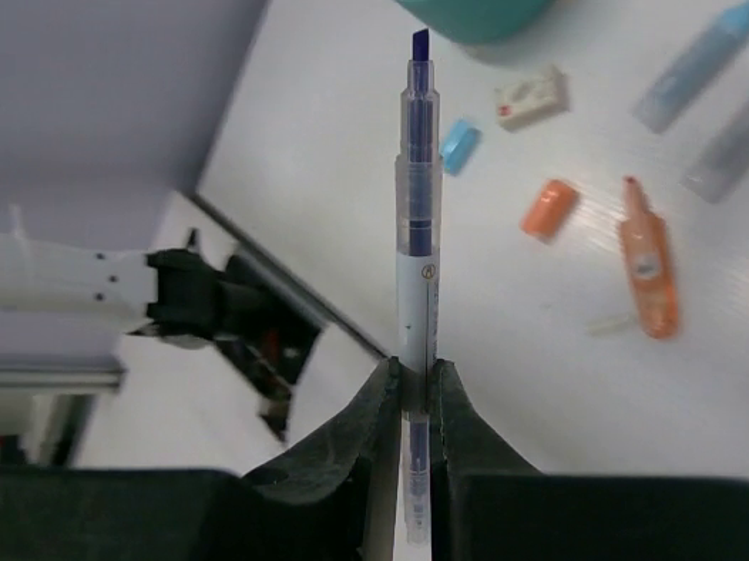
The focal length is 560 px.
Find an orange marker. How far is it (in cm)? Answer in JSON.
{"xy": [648, 255], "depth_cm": 36.5}
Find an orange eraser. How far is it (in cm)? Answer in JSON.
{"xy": [548, 208], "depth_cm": 41.3}
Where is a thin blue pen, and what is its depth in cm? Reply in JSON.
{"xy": [419, 219], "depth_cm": 12.2}
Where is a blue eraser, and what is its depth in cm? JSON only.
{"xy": [459, 144], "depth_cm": 47.5}
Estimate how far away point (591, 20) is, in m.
0.424
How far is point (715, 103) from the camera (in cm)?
36.1
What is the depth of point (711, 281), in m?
0.351
